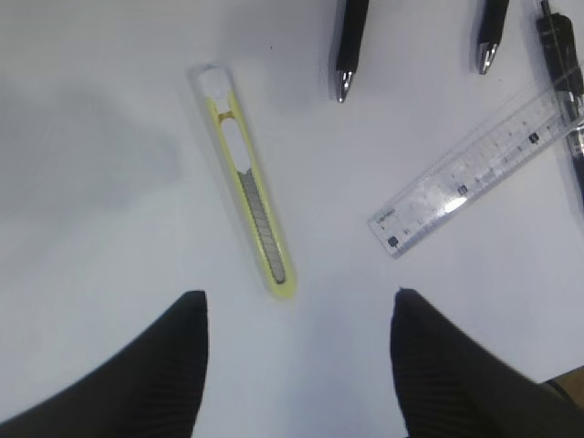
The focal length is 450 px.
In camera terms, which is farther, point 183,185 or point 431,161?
point 431,161

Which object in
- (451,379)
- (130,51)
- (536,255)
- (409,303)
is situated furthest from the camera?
(536,255)

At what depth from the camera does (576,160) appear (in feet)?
0.892

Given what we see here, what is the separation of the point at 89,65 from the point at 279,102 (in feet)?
0.314

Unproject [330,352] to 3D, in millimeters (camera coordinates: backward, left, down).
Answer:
(-267, -23, 88)

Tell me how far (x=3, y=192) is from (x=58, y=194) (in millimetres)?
25

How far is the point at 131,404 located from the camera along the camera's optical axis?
2.73 inches

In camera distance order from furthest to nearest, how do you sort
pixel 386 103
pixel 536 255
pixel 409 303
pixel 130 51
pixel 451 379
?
pixel 536 255
pixel 386 103
pixel 130 51
pixel 409 303
pixel 451 379

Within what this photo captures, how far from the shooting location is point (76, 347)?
24.1 cm

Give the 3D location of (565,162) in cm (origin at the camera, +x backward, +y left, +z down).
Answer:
(-27.7, -16.7, -2.5)

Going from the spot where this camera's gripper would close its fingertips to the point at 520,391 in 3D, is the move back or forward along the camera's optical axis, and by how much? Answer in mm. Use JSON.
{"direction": "back", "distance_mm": 47}

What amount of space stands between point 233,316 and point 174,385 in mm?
166

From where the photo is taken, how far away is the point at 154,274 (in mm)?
242

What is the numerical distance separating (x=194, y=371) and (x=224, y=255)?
0.476 ft

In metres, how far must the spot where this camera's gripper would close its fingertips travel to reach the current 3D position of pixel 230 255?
0.133

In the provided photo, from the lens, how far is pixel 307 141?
0.247m

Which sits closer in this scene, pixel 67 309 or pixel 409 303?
pixel 409 303

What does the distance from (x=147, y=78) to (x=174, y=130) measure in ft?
0.094

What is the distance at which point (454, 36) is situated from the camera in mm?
253

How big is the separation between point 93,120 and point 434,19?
0.189 meters

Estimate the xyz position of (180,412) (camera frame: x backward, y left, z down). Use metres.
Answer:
(-0.094, 0.023, 0.044)

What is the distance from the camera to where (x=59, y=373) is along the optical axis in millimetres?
242

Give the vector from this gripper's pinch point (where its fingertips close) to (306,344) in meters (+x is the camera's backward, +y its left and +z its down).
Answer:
(-0.144, -0.006, 0.051)

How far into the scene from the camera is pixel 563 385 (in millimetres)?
299

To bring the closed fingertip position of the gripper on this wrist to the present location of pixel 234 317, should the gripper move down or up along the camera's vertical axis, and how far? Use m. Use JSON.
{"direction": "down", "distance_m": 0.032}

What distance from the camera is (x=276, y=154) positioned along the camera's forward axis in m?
0.245

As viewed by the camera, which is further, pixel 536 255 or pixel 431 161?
pixel 536 255
